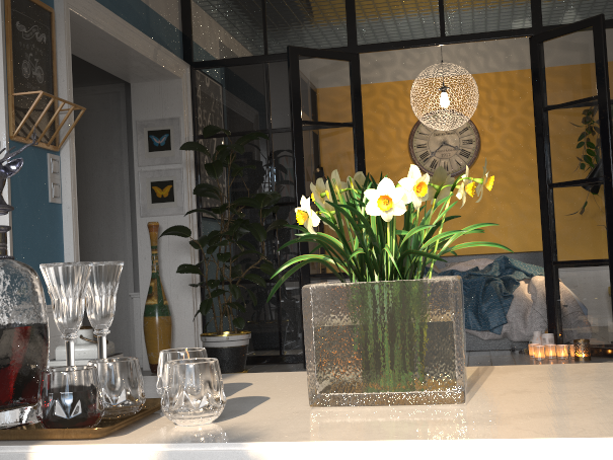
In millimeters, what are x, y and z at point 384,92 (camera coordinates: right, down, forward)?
(818, -1442, 9425)

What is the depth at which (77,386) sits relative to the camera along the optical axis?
113cm

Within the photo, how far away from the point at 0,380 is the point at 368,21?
595 cm

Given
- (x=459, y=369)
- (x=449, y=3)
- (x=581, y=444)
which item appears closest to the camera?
(x=581, y=444)

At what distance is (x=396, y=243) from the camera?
1.33 m

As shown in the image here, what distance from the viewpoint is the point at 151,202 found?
6894 millimetres

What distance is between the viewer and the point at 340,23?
6829mm

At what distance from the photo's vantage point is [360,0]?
22.3 ft

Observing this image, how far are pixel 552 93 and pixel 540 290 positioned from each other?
1.54 m

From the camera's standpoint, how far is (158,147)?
690cm

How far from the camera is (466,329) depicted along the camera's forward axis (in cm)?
697

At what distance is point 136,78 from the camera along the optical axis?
22.3 feet

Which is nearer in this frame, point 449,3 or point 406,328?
point 406,328

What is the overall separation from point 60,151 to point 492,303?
3614 millimetres

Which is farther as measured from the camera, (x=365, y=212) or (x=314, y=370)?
(x=365, y=212)

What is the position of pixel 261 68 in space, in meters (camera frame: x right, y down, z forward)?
(-0.35, -1.25, 6.93)

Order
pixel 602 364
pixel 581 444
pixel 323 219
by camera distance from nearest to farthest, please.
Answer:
pixel 581 444, pixel 323 219, pixel 602 364

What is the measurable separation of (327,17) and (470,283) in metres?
2.37

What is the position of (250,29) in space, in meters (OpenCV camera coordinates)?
(-0.43, -1.56, 6.96)

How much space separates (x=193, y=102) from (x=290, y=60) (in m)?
1.00

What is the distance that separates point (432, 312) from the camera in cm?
122

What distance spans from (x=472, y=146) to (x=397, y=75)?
3.57 feet
